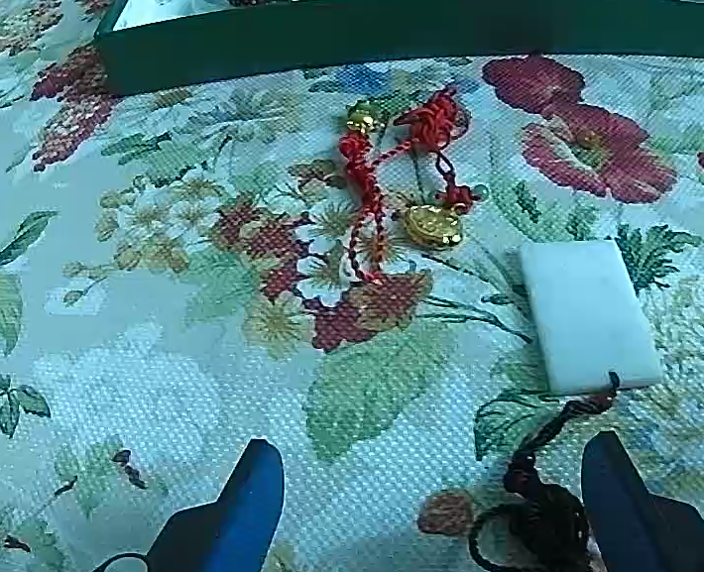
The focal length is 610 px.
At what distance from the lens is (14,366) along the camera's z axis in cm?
18.4

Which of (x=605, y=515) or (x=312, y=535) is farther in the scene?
(x=312, y=535)

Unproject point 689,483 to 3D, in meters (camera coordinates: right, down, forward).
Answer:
(0.091, 0.054, 0.141)

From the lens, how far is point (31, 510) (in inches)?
5.99

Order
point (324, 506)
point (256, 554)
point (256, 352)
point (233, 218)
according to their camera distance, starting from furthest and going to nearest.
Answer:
point (233, 218), point (256, 352), point (324, 506), point (256, 554)

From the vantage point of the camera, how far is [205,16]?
0.799ft

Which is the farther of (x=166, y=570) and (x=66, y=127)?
(x=66, y=127)

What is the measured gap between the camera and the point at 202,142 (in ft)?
0.807

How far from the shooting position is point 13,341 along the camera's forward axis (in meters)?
0.190

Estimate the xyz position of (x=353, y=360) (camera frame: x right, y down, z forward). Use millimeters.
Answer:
(0, 21, 176)

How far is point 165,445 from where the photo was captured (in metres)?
0.164

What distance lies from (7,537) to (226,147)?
0.167 meters

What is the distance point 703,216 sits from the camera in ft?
0.658

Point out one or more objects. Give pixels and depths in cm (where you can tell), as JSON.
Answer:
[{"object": "floral cloth", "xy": [31, 329], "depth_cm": 19.3}, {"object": "green tray", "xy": [427, 27], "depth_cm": 25.8}, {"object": "white rectangular pendant", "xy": [588, 316], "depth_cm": 17.3}, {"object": "dark cord", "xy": [531, 508]}]

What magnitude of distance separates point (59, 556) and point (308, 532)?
7.2 centimetres

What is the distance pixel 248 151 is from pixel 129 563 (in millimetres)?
186

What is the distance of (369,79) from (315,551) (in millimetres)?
201

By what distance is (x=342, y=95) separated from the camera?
25.7cm
